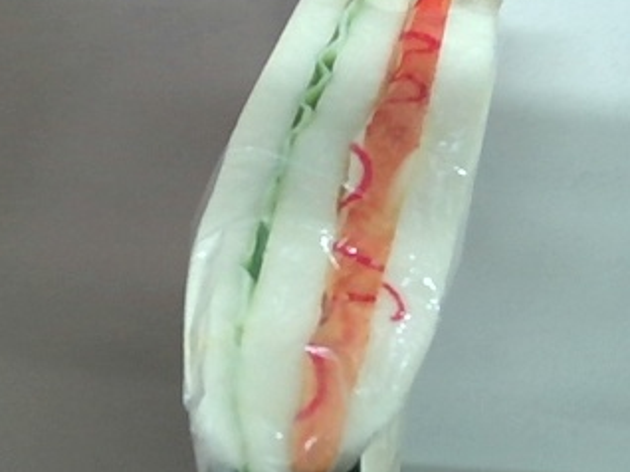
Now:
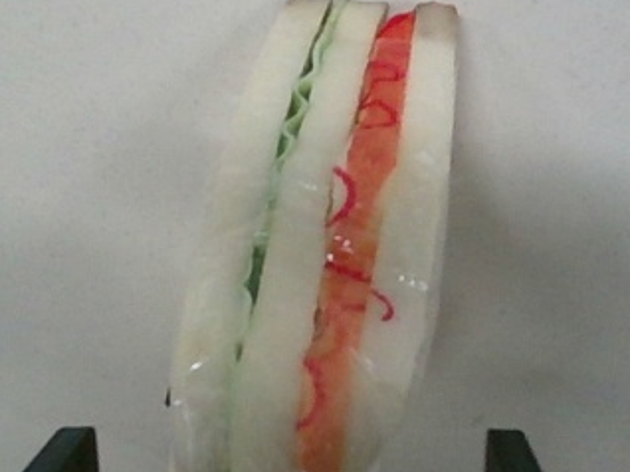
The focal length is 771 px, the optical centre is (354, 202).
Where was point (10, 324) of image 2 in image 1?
[509, 332]
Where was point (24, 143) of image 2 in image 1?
[515, 195]
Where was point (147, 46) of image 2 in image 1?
[609, 106]
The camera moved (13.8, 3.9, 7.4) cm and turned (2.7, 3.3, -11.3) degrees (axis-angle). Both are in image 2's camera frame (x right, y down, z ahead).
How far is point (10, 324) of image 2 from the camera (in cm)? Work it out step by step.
Same point in image 1: (509, 332)
Lens distortion: small
Without the rotation = (509, 332) rotated by (-2.7, -3.3, 11.3) degrees = (433, 392)
Parallax in x = 433 - 10 = 423 px
Pixels from centre = 433 - 354 = 79 px
Depth = (focal length * move right - pixels from centre * move ahead) / parallax = (771 * 13.8 - 79 * 7.4) / 423 = (10639.8 - 584.6) / 423 = 10055.2 / 423 = 23.8 cm
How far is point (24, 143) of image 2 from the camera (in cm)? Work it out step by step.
Same point in image 1: (515, 195)
Lens distortion: small
Without the rotation = (515, 195) rotated by (-2.7, -3.3, 11.3) degrees = (464, 258)
Parallax in x = 464 - 24 = 440 px
Pixels from centre = 464 - 354 = 110 px
Depth = (focal length * move right - pixels from centre * move ahead) / parallax = (771 * 13.8 - 110 * 7.4) / 440 = (10639.8 - 814) / 440 = 9825.8 / 440 = 22.3 cm
